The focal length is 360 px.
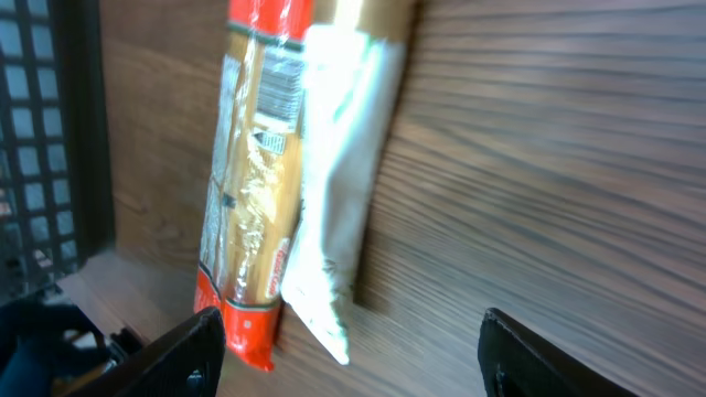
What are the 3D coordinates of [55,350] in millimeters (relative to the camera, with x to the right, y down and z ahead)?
(-1271, 663, 1532)

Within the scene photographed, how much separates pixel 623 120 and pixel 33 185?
46.5 cm

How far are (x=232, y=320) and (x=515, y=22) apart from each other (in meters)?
0.255

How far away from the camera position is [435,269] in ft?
0.675

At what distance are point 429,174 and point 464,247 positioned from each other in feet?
0.143

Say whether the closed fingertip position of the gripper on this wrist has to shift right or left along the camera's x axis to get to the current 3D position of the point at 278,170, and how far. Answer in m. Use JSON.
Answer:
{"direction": "left", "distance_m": 0.043}

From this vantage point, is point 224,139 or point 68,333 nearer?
point 224,139

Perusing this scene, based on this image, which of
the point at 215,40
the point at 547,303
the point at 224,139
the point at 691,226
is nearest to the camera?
the point at 691,226

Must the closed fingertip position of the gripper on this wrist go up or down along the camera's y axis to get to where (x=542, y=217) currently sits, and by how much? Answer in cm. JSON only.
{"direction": "up", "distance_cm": 2.5}

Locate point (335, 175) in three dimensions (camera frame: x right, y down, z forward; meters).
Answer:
(-0.007, -0.010, 0.175)

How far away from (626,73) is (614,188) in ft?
0.153

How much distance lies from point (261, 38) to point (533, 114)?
0.143 m

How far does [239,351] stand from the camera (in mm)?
273

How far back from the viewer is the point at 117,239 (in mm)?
439

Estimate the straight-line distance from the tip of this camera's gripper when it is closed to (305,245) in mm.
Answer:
96

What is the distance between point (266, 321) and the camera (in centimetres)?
26.7

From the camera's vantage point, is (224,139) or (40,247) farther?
(40,247)

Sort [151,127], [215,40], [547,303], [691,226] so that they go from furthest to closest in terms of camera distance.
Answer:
[151,127], [215,40], [547,303], [691,226]

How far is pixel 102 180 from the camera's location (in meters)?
0.409

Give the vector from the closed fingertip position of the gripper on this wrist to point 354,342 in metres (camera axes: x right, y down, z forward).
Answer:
(0.004, 0.068, 0.157)

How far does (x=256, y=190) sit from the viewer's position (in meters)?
0.224

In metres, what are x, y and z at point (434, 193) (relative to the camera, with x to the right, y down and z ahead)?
(0.046, -0.002, 0.197)

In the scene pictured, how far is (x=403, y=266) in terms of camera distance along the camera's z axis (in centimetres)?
21.7

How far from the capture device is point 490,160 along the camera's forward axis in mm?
177

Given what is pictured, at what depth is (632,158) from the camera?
0.145m

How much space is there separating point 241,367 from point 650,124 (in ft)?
1.170

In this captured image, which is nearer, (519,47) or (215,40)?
(519,47)
